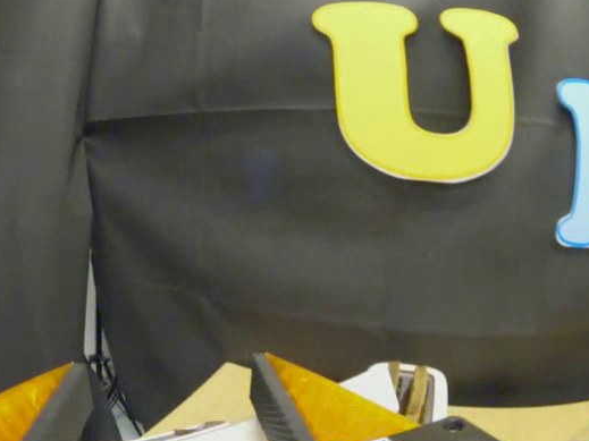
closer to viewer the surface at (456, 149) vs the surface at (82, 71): surface at (456, 149)
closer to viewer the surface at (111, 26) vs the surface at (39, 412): surface at (39, 412)
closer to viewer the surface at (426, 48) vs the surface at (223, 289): surface at (426, 48)
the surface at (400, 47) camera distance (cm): 50.1
